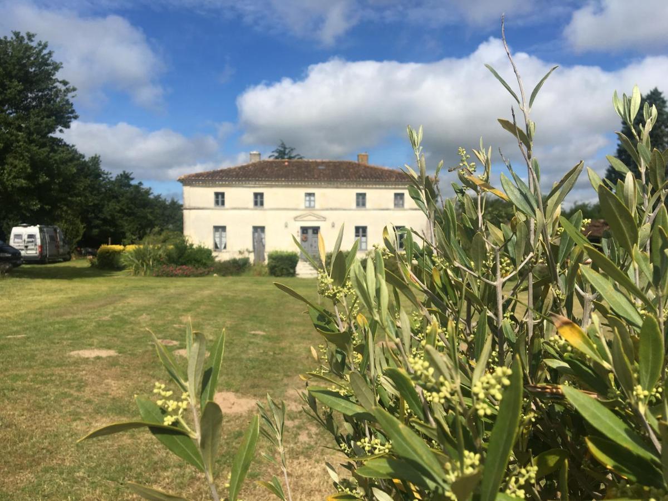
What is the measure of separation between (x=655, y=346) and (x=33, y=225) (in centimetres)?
3829

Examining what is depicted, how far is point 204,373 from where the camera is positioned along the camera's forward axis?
0.91 m

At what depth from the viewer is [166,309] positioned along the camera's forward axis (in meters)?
14.3

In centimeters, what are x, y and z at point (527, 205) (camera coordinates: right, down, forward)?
(48, -11, 116)

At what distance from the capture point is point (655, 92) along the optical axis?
1502 inches

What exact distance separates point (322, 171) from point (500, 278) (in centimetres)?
3230

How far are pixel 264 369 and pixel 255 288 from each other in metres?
12.5

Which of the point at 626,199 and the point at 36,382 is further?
the point at 36,382

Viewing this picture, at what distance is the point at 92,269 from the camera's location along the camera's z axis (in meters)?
29.7

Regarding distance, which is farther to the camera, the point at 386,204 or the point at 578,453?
the point at 386,204

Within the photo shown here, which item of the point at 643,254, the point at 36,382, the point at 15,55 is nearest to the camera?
the point at 643,254

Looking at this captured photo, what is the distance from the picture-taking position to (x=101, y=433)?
2.61 ft

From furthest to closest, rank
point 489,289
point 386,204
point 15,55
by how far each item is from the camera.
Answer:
1. point 386,204
2. point 15,55
3. point 489,289

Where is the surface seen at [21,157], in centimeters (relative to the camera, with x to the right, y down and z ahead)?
(-1213, -360, 1839)

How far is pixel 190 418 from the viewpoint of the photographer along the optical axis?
19.8 ft

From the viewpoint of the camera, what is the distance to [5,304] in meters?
13.9

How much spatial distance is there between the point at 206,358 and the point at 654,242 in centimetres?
927

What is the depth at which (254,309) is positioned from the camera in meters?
15.6

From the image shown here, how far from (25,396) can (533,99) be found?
7939 mm

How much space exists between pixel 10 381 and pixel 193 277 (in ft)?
61.6

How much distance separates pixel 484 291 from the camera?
1367 millimetres

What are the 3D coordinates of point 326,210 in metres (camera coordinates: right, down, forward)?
(-0.52, -2.79, 32.72)

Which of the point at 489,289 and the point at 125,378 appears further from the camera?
the point at 125,378
